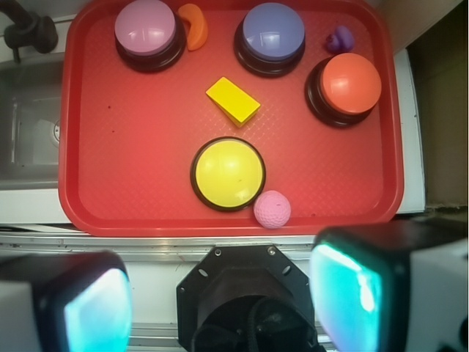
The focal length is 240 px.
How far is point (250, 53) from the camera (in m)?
0.277
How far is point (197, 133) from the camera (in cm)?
29.2
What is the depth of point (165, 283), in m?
0.287
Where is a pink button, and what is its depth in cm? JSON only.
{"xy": [144, 28], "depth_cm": 26.3}
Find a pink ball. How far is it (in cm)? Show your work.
Location: (272, 208)
Opposite edges: (258, 196), (285, 223)
Span in pixels = sqrt((285 - 258)**2 + (223 - 196)**2) = 38 px
Physical span ~ 4.2 cm
Distance = focal length * physical span / span in pixels = 240 * 4.2 / 38 = 26.5 cm
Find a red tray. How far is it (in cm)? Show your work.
Location: (131, 147)
Opposite edges: (61, 118), (399, 118)
Span in pixels = 399 - 61 = 338 px
Physical span ~ 40.4 cm
Distance = focal length * physical span / span in pixels = 240 * 40.4 / 338 = 28.7 cm
